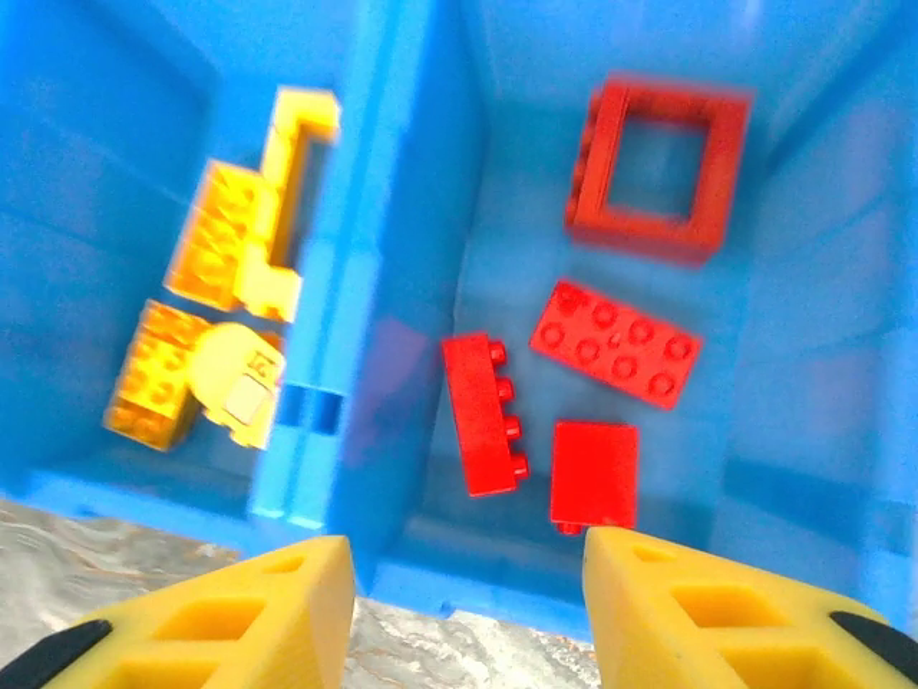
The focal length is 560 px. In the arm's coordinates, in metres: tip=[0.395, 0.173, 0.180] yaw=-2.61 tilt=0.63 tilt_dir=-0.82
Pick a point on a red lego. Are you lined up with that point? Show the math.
Red lego: at (604, 338)
Where the gripper would land, going straight down: (525, 485)
Offset right in the picture ≈ 0.037 m
Offset up in the picture ≈ 0.061 m
Picture right, in the arm's axes = (cos(yaw), sin(yaw)) = (cos(-2.61), sin(-2.61)) = (-0.862, -0.507)
Picture up, in the arm's axes = (-sin(yaw), cos(yaw)) = (0.507, -0.862)
Move = offset right * picture right + offset up * picture up = 0.037 * (-0.862, -0.507) + 0.061 * (0.507, -0.862) = (-0.001, -0.071) m
Goal = tip + move = (0.395, 0.173) + (-0.001, -0.071) = (0.394, 0.102) m
Length of the move = sqrt((-0.001)^2 + (-0.071)^2) = 0.071 m
Lined up (within 0.02 m)? 0.071 >= 0.02, so no
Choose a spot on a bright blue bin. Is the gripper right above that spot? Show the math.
Bright blue bin: at (779, 467)
Where the gripper would land, going straight down: (525, 485)
Offset right in the picture ≈ 0.087 m
Offset up in the picture ≈ 0.009 m
Picture right, in the arm's axes = (cos(yaw), sin(yaw)) = (cos(-2.61), sin(-2.61)) = (-0.862, -0.507)
Picture up, in the arm's axes = (-sin(yaw), cos(yaw)) = (0.507, -0.862)
Move = offset right * picture right + offset up * picture up = 0.087 * (-0.862, -0.507) + 0.009 * (0.507, -0.862) = (-0.070, -0.052) m
Goal = tip + move = (0.395, 0.173) + (-0.070, -0.052) = (0.325, 0.121) m
Length of the move = sqrt((-0.070)^2 + (-0.052)^2) = 0.087 m
Lined up (within 0.02 m)? 0.087 >= 0.02, so no
